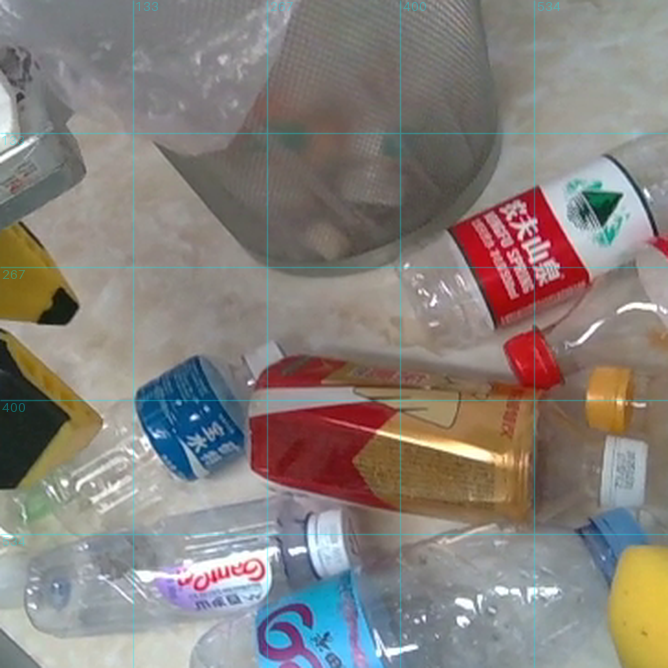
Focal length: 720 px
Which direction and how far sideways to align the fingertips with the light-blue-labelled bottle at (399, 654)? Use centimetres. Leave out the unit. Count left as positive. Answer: -5.7
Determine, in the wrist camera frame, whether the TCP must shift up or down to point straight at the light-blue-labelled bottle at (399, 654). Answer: down
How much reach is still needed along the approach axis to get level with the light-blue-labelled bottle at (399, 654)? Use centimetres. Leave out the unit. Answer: 12.4
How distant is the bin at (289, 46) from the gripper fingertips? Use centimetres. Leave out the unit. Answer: 29.8
